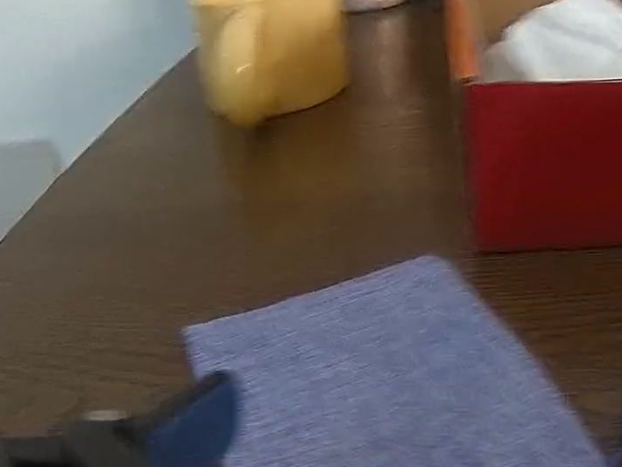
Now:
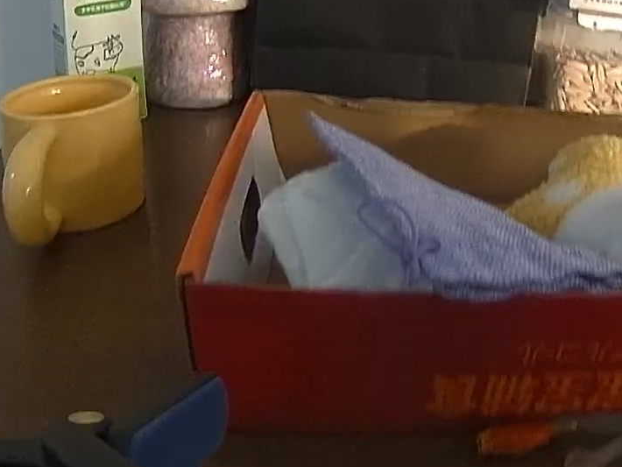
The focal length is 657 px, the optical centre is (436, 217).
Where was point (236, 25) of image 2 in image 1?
out of view
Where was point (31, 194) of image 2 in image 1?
[243, 73]
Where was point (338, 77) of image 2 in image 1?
out of view
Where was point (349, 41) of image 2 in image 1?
out of view
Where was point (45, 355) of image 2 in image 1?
[281, 212]
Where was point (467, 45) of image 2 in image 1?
out of view
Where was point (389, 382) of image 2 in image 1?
out of view
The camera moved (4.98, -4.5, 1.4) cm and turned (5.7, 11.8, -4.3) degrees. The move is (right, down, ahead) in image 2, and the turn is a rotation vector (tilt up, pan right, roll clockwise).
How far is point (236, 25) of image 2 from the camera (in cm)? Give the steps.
Same point in image 1: out of view, so can't triangulate
Depth ~ 57.3 cm
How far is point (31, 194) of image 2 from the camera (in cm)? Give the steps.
Same point in image 1: (243, 73)
Lens distortion: too large to triangulate
Depth ~ 29.6 cm
